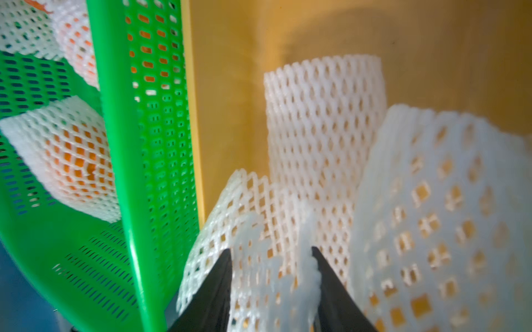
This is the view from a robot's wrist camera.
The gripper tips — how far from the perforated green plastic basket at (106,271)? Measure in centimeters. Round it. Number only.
22

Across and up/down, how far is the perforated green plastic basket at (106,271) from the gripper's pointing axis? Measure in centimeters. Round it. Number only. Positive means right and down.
[-18, 11]

